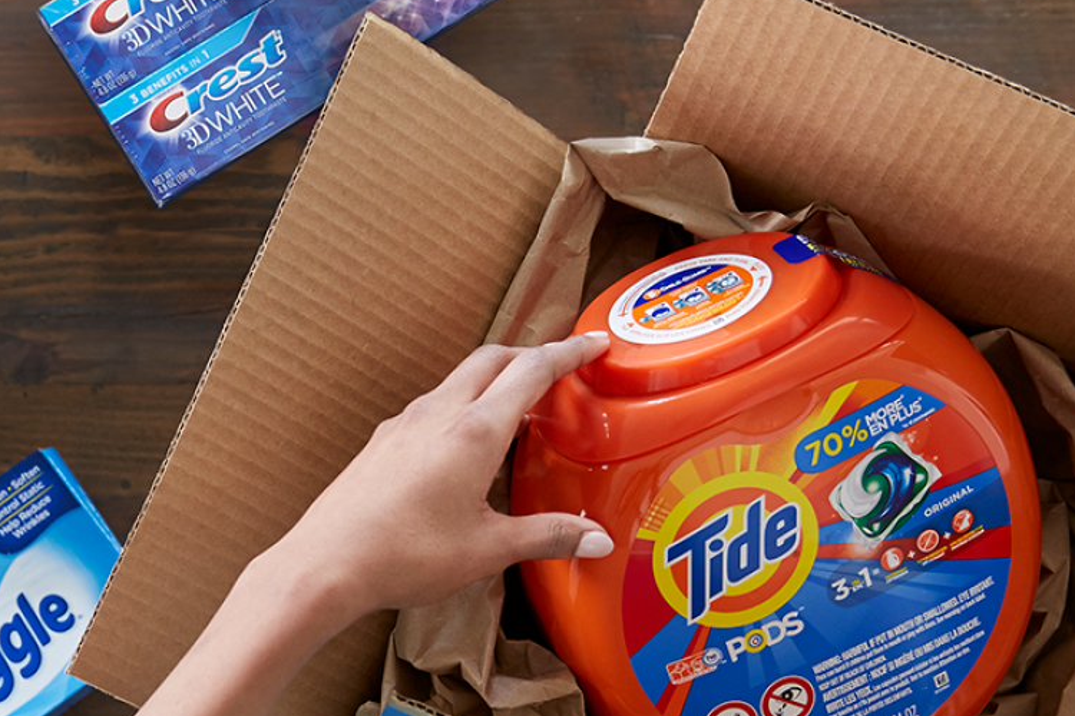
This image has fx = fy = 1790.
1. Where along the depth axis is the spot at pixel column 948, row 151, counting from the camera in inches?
about 29.9 in
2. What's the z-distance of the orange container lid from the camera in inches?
about 29.2 in
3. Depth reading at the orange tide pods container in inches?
about 29.1 in
